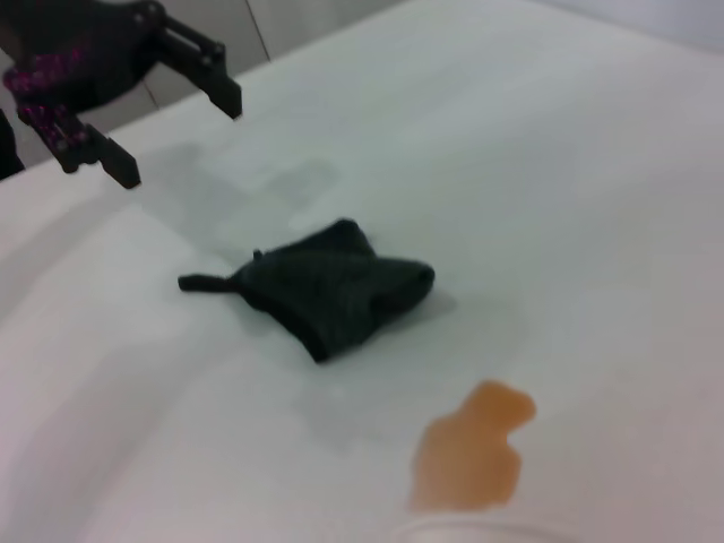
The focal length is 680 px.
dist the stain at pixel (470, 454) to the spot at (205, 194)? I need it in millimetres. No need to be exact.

338

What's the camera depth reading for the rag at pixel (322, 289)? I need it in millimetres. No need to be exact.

389

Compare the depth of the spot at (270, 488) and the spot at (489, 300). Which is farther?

spot at (489, 300)

